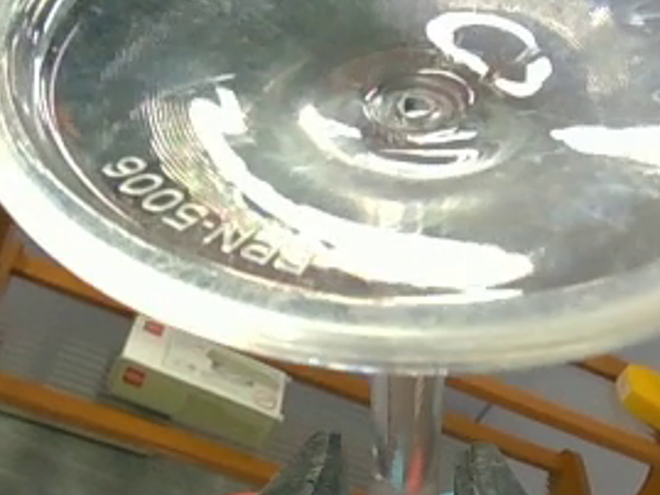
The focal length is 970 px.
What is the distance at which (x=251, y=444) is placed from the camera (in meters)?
0.659

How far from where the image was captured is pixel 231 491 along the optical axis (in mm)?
840

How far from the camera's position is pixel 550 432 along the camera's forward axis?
33.98 inches

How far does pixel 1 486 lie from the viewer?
2.444ft

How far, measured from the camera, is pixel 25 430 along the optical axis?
0.799 metres

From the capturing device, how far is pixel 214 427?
0.654 meters

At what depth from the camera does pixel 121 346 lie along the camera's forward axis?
0.700m
